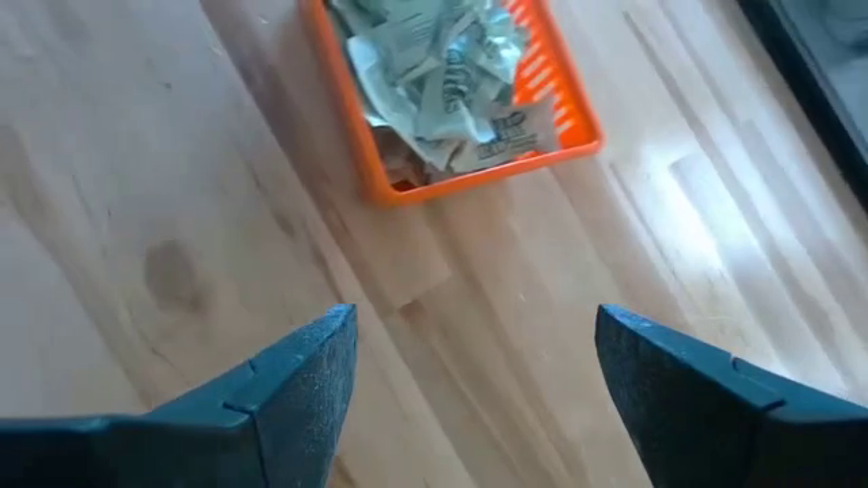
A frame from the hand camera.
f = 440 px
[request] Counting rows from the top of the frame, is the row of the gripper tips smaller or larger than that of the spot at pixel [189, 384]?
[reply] smaller
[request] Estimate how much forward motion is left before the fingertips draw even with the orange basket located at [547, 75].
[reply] 132 mm
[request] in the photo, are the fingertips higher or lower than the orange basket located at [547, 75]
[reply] lower
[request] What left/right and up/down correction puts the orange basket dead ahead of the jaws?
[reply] 41 mm right / 58 mm up
